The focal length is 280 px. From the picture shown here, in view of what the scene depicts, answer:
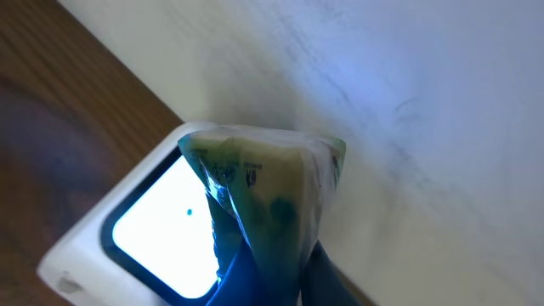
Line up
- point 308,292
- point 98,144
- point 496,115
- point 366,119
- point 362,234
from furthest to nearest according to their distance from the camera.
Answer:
point 362,234 > point 98,144 > point 366,119 > point 496,115 > point 308,292

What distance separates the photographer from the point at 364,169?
19.4 cm

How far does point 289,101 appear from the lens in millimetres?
190

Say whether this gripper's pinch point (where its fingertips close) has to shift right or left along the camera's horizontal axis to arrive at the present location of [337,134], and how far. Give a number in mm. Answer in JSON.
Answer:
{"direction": "right", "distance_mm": 46}

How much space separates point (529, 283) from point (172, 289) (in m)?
0.231

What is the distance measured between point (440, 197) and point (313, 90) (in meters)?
0.108

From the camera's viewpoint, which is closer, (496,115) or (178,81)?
(496,115)

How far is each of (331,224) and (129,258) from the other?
6.62 inches

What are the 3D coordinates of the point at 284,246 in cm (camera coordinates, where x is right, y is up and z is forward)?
(0.4, -2.6, 7.5)

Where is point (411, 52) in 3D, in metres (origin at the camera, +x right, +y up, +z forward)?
(0.072, 0.050, 0.138)

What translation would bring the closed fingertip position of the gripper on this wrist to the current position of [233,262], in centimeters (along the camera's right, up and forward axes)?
(-0.9, 0.6, -2.3)

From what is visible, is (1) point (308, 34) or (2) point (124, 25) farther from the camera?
(2) point (124, 25)

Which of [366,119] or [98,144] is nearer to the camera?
[366,119]

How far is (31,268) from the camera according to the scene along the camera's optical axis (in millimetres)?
165

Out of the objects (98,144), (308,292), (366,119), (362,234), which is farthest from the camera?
(362,234)

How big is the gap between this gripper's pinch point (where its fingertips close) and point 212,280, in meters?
0.080

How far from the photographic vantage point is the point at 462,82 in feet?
0.442

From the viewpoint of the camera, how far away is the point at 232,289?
6.1 centimetres

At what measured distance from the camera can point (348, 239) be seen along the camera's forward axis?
0.250m

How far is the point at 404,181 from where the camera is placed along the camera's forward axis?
184mm

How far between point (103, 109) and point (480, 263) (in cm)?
31.0

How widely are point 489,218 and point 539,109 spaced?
0.076 metres

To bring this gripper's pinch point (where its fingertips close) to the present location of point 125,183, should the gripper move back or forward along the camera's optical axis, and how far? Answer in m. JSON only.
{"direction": "forward", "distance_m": 0.049}

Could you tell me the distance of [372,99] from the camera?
0.162 m

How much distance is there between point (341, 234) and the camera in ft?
0.821

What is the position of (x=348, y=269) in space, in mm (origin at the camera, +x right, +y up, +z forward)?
(80, -121, 281)

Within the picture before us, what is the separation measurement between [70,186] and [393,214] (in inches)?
9.19
